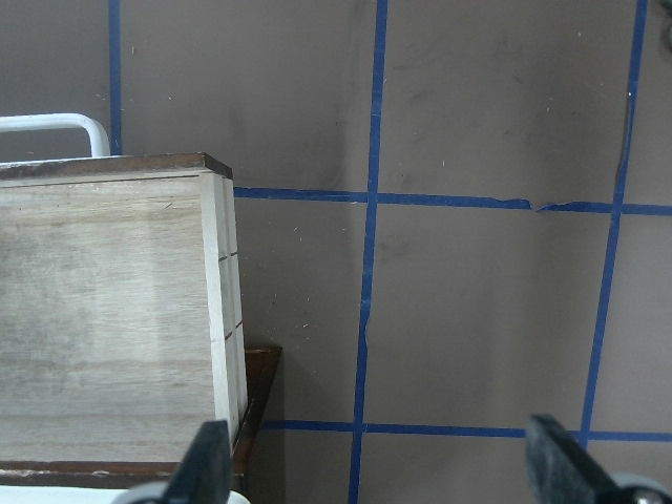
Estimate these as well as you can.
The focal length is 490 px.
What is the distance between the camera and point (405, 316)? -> 48.7 centimetres
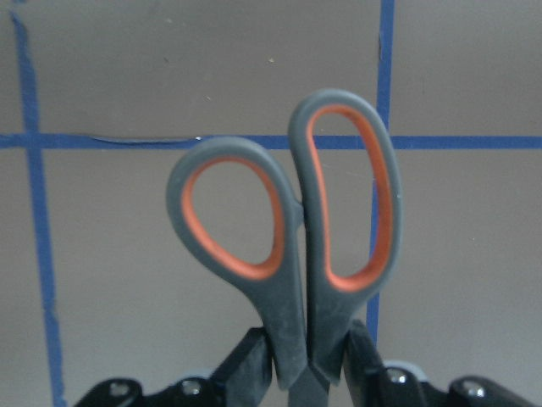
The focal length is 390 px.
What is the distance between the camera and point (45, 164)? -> 25.8 centimetres
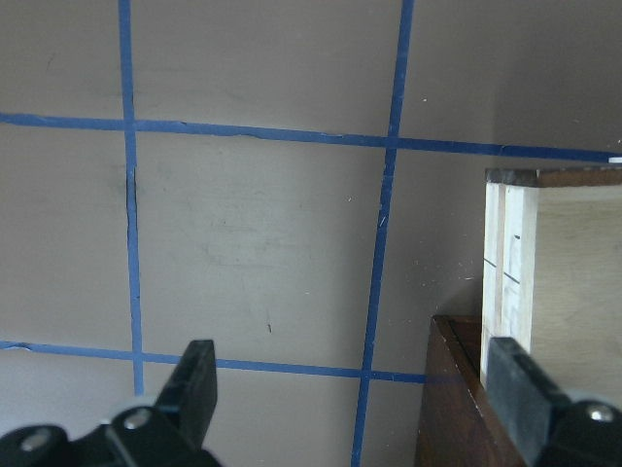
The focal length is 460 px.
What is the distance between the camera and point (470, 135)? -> 40.4 centimetres
